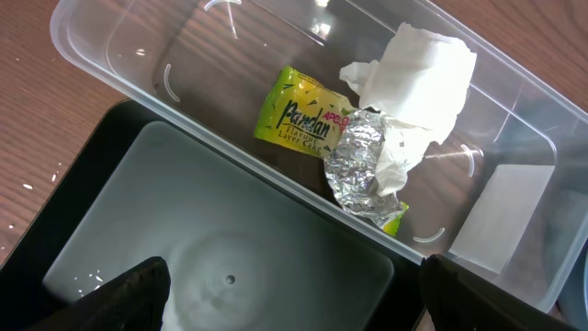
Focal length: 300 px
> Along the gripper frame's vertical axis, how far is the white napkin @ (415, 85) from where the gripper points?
up by 33 mm
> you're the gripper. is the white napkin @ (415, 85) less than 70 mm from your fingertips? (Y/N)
N
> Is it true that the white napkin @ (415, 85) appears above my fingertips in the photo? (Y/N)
Y
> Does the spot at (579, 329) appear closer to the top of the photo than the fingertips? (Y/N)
N
